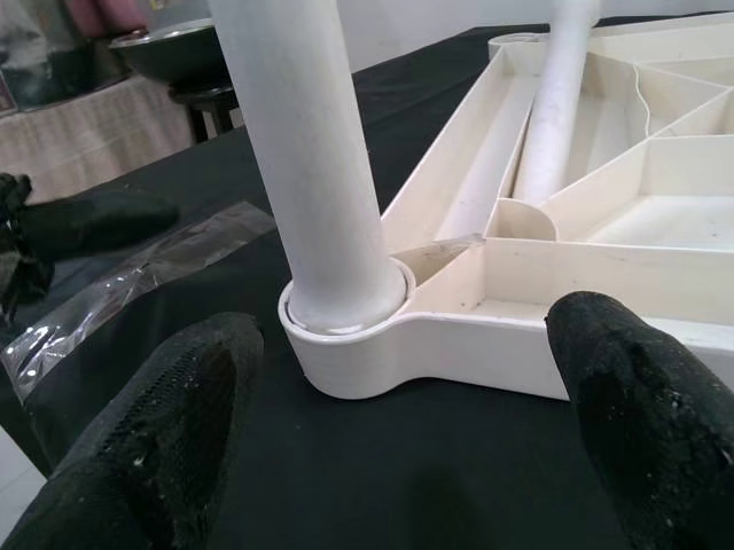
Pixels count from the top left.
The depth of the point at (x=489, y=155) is 33.7 cm.
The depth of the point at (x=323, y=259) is 16.1 cm.
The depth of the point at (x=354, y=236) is 16.0 cm.
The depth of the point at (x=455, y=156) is 31.1 cm.
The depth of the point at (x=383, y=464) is 16.6 cm.
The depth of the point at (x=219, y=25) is 12.7 cm.
